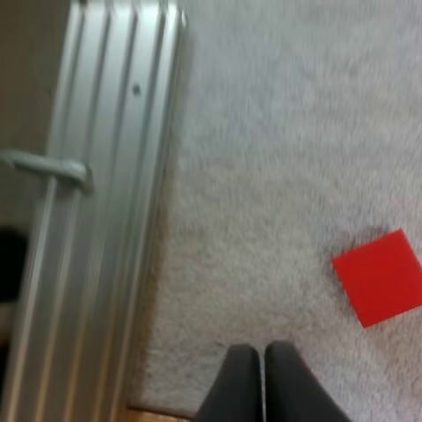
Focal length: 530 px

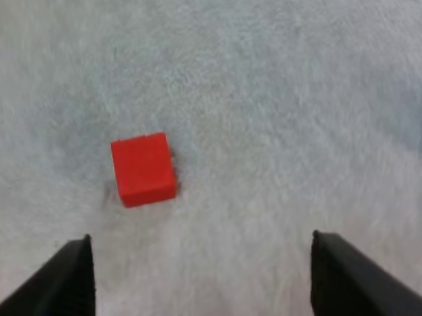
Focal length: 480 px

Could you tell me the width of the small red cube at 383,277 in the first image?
Just about 1.6 inches.
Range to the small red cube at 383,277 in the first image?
10.8 inches or so.
